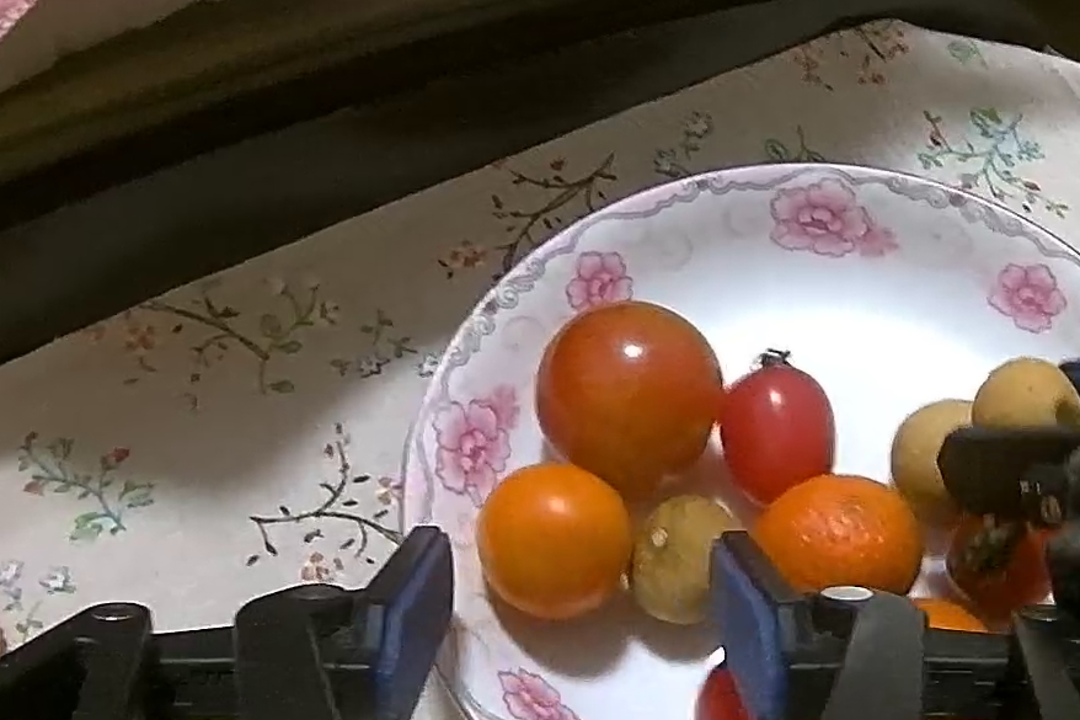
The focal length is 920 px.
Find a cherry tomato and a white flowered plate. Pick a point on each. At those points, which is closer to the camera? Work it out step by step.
Cherry tomato: at (775, 432), depth ≈ 19.8 cm
White flowered plate: at (898, 296), depth ≈ 23.7 cm
Compare the depths: 19.8 < 23.7
Answer: cherry tomato
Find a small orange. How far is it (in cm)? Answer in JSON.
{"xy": [555, 539], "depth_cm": 17.0}
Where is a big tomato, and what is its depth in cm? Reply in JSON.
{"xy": [629, 395], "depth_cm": 19.2}
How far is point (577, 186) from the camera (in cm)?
27.5
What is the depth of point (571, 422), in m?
0.19
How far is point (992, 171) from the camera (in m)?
0.28
